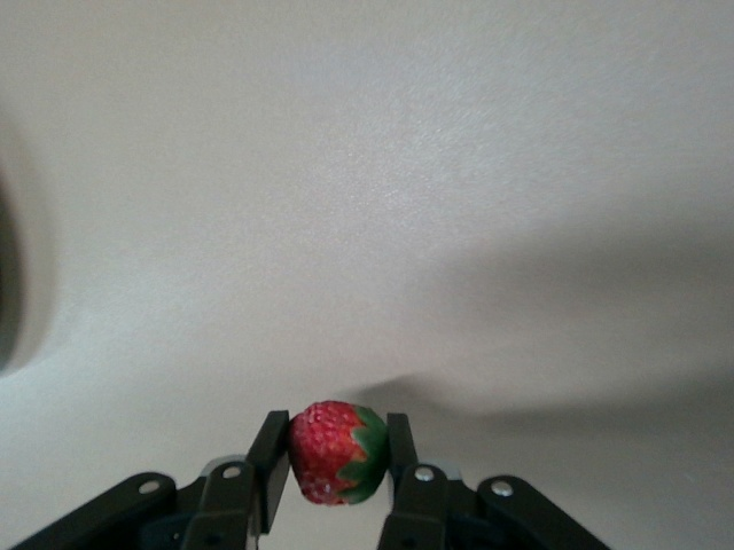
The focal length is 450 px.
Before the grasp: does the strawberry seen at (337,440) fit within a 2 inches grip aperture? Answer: yes
